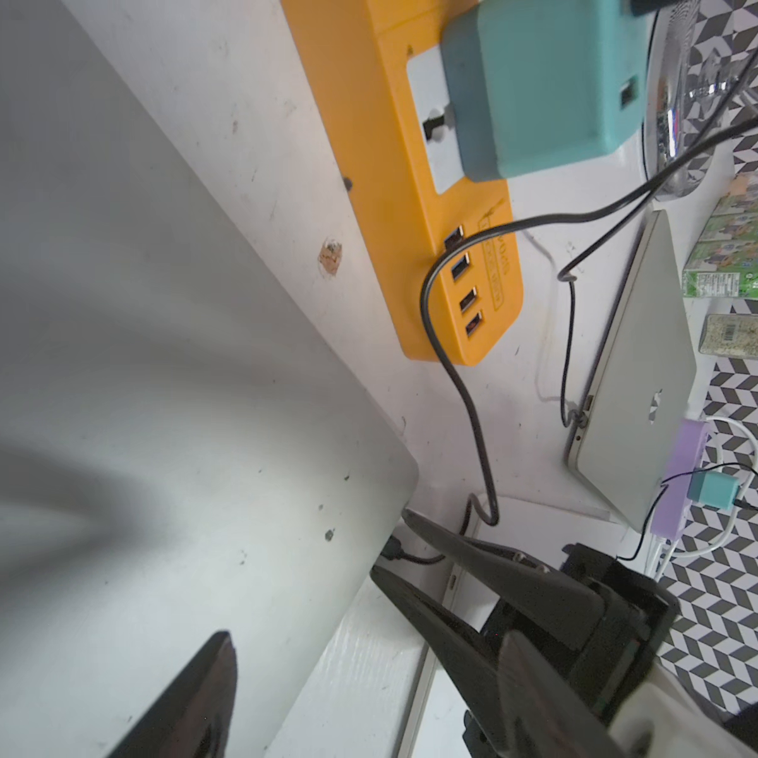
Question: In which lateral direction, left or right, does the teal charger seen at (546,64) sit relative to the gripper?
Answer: Right

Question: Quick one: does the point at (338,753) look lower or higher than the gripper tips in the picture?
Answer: Lower

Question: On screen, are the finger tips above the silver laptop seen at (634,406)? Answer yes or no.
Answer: No

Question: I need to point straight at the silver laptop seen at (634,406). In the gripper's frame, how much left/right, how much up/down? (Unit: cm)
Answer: Right 26.6 cm, down 8.9 cm

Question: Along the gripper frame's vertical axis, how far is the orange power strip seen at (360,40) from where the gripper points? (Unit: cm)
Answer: Up 11.8 cm

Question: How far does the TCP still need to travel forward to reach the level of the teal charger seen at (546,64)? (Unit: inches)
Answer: ~2.9 in

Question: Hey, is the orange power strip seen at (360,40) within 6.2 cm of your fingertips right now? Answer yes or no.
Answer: No

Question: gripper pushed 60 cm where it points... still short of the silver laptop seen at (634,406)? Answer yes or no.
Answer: No

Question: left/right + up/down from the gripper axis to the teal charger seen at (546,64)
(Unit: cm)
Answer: Right 5.4 cm, up 11.1 cm

